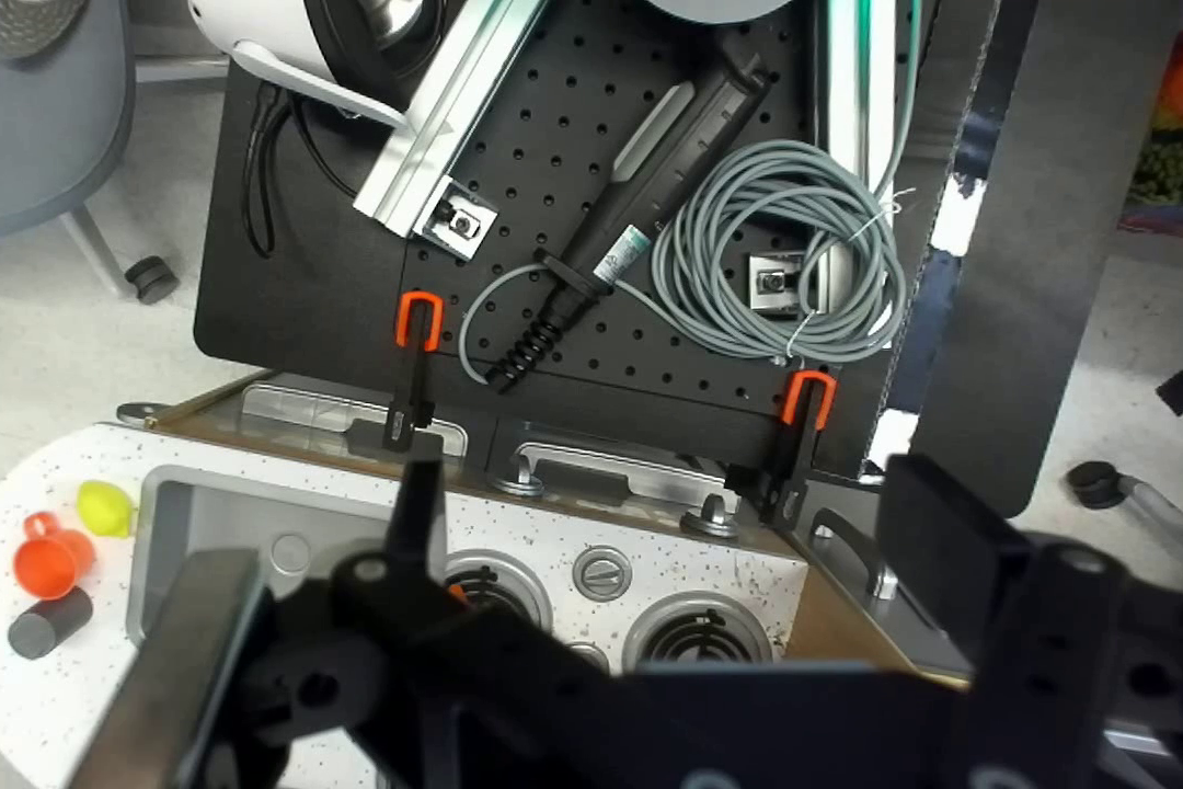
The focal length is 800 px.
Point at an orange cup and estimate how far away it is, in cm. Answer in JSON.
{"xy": [55, 555], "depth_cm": 71.3}
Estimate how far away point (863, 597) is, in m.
0.647
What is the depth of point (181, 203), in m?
1.233
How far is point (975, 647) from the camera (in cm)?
11.5
